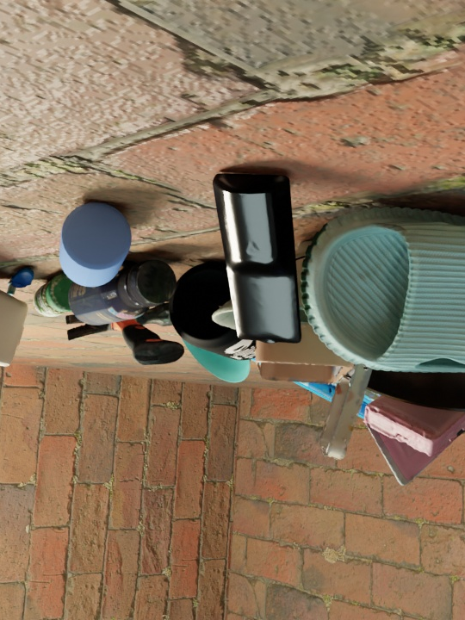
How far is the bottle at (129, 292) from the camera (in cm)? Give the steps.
Edge pixels: (71, 312), (175, 277)
True size: about 10.4 cm
Apparent size = sqrt((175 - 71)^2 + (312 - 277)^2) = 110 px
Focal length: about 790 px
Distance = focal length * true size / apparent size = 790 * 10.4 / 110 = 74.7 cm
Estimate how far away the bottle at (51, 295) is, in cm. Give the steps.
Edge pixels: (58, 272), (58, 316)
True size: about 4.8 cm
Apparent size = 316 - 272 = 44 px
Distance = focal length * true size / apparent size = 790 * 4.8 / 44 = 86.2 cm
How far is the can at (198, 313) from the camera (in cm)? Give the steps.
Edge pixels: (210, 261), (210, 351)
True size: about 8.9 cm
Apparent size = 351 - 261 = 90 px
Distance = focal length * true size / apparent size = 790 * 8.9 / 90 = 78.1 cm
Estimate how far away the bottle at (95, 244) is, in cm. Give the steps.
Edge pixels: (95, 202), (95, 287)
True size: about 6.4 cm
Apparent size = 287 - 202 = 85 px
Distance = focal length * true size / apparent size = 790 * 6.4 / 85 = 59.5 cm
